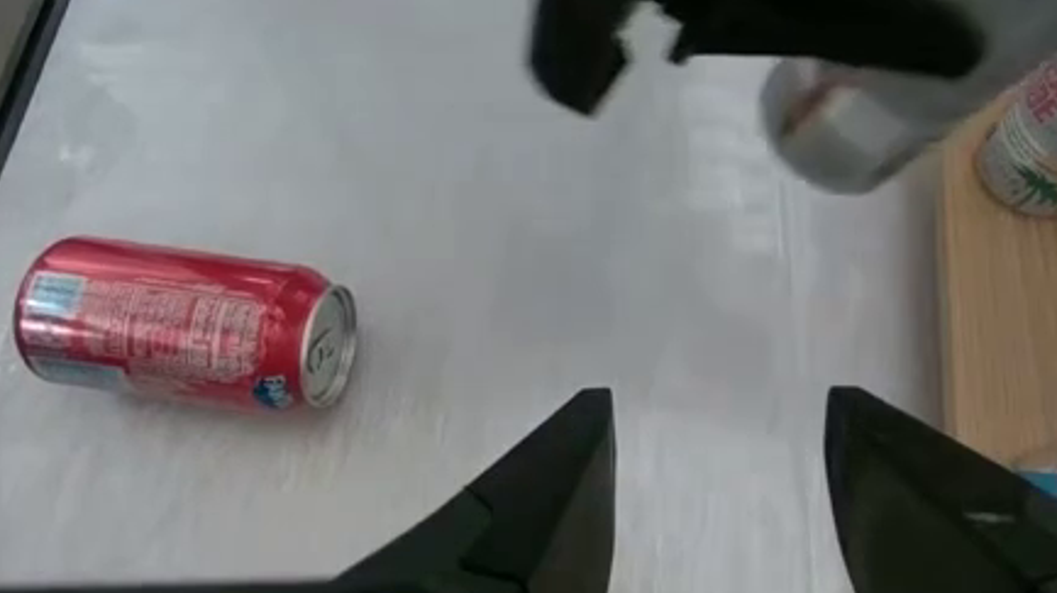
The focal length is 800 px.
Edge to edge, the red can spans 6.0 cm.
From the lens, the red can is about 31.2 cm away.
